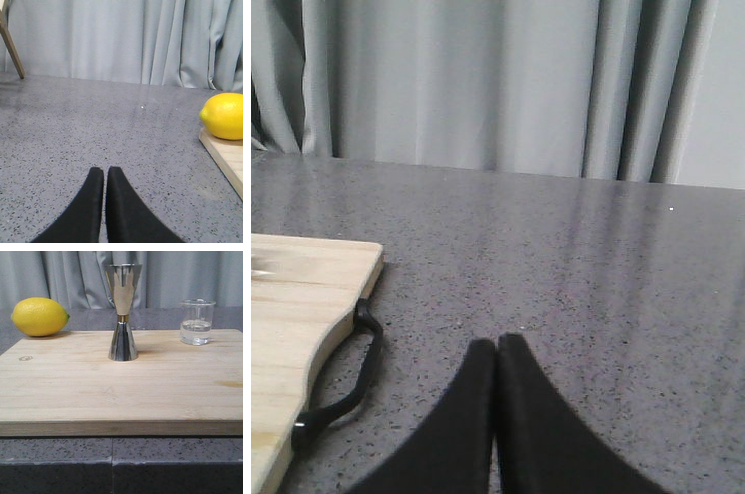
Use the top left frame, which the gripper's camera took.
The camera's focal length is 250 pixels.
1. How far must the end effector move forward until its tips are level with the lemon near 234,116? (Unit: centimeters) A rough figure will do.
20 centimeters.
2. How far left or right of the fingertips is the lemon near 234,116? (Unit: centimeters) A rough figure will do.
Right 17 centimeters.
